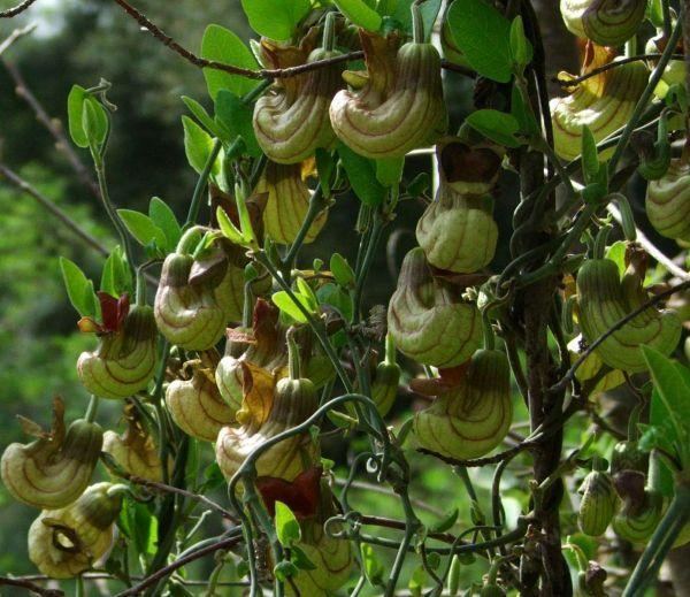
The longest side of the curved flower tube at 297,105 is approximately 3.6 cm.
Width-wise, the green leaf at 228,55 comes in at 1.5 cm.
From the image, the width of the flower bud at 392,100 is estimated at 3.3 cm.
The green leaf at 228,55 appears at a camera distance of 58.8 cm.
